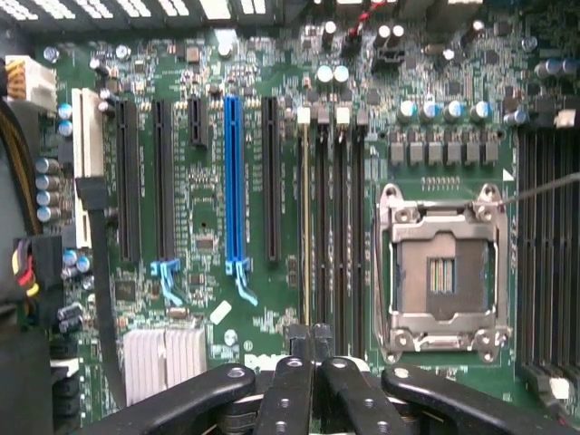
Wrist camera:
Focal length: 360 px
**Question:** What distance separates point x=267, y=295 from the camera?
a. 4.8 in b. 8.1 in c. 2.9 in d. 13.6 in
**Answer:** b.

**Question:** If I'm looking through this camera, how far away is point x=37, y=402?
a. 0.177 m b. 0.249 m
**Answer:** a.

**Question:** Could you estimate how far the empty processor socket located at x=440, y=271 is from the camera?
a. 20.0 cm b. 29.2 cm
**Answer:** a.

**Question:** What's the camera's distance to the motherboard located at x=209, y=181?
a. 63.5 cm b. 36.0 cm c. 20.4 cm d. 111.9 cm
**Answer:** c.

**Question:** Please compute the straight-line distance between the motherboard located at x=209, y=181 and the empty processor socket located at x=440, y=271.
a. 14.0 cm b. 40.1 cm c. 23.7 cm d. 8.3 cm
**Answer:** a.

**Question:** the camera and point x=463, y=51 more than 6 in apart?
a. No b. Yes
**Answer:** b.

